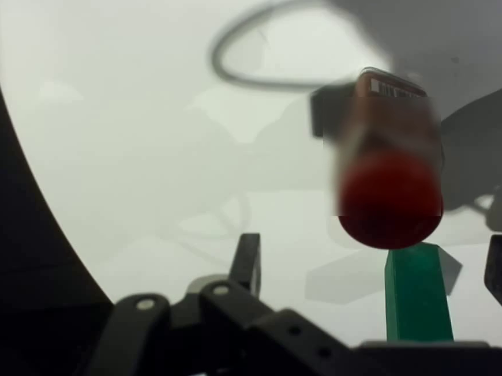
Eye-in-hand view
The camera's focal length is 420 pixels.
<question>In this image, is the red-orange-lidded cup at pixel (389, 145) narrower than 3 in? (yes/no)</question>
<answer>Yes</answer>
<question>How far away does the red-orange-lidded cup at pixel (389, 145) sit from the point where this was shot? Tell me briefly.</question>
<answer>The red-orange-lidded cup at pixel (389, 145) sits 18.2 cm from the camera.</answer>
